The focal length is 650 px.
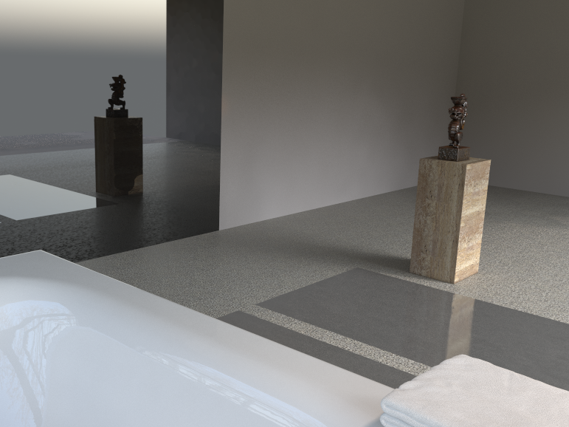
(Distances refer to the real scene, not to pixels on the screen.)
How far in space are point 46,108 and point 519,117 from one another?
509cm

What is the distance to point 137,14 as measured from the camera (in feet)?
12.9

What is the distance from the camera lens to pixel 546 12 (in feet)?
21.8

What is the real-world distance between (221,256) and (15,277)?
2.14 meters

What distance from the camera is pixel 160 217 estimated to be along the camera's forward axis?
4.35 metres

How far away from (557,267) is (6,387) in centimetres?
349

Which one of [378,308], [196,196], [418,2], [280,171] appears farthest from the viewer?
[418,2]

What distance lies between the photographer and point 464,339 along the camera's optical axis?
9.99 ft

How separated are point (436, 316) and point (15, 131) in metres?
2.41

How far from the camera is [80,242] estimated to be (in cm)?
390

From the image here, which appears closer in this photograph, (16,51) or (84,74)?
(16,51)

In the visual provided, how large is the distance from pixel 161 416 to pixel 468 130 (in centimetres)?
632

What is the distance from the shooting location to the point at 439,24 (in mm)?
6831

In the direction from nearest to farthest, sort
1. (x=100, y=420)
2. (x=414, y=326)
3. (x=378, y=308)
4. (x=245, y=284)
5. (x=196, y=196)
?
(x=100, y=420), (x=414, y=326), (x=378, y=308), (x=245, y=284), (x=196, y=196)

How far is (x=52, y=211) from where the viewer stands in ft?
12.2

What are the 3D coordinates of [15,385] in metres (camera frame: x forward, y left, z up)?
(1.94, 0.81, -0.52)

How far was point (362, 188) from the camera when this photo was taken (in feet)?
20.5

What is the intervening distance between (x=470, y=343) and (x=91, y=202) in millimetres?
2299

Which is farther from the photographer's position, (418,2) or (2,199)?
(418,2)

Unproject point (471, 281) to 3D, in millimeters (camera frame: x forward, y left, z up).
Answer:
(3890, -1097, -401)

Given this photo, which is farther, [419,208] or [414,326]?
[419,208]

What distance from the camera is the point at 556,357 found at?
2.90 meters

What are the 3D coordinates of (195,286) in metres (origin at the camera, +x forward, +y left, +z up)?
(3.58, 0.49, -0.40)
